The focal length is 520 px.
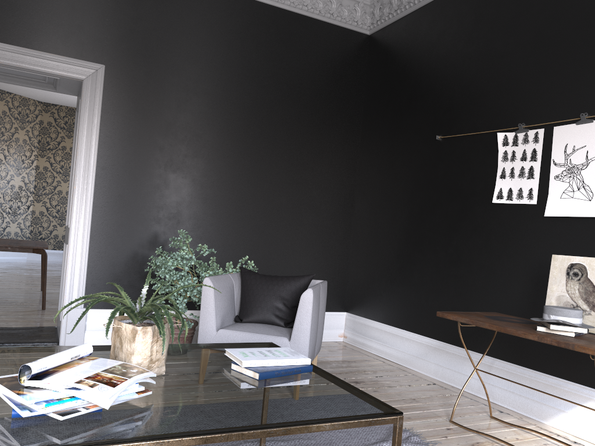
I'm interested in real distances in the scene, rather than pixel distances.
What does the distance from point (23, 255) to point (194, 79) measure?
941cm

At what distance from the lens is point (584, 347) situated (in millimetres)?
2512

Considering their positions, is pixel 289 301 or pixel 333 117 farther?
pixel 333 117

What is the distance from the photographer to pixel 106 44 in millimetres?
4655

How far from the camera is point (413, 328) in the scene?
4.85m

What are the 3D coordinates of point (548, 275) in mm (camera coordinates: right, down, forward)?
(1768, 298, 3633)

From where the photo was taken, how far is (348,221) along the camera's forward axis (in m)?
5.88

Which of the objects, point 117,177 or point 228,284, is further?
point 117,177

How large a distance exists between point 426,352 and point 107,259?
3.02 meters

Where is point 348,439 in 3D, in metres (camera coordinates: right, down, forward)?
(0.29, 1.17, 2.92)

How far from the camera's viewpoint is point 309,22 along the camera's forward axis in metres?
5.58

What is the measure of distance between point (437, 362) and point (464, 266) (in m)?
0.89

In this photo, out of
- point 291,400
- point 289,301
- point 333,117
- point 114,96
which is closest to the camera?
point 291,400

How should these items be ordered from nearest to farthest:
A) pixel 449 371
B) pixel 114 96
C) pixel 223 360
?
1. pixel 223 360
2. pixel 449 371
3. pixel 114 96

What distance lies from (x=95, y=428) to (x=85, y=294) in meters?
3.53

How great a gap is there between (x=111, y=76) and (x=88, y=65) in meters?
0.21

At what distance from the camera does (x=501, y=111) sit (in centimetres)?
412

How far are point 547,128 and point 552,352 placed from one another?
1.59m

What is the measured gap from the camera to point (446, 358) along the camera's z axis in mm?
4414

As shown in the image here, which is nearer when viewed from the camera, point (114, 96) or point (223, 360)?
point (223, 360)

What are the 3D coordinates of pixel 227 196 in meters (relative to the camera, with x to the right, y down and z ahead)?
(-0.71, -0.37, 5.21)

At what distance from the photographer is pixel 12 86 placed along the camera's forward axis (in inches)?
442

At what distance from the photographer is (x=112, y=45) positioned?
15.4 ft
